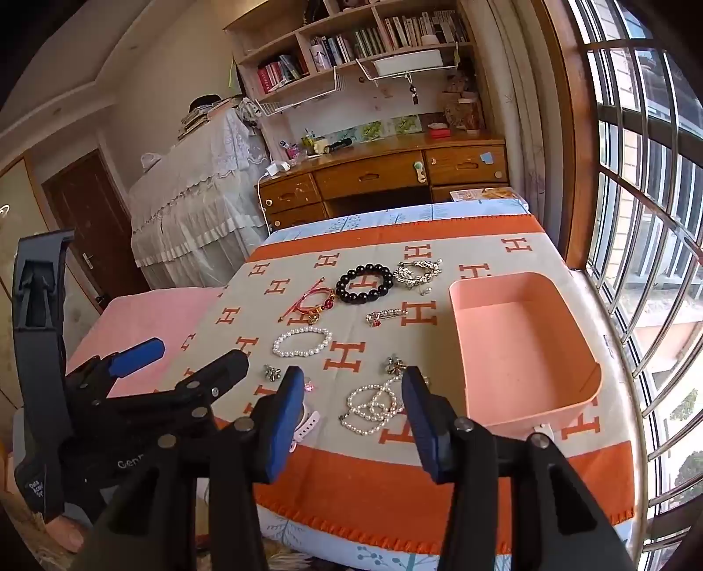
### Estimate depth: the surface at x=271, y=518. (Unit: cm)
18 cm

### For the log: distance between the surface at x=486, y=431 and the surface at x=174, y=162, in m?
2.05 m

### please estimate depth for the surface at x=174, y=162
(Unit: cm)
135 cm

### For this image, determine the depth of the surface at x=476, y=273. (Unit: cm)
36 cm

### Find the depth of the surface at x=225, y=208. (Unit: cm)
125 cm

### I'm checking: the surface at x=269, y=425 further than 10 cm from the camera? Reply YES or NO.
NO

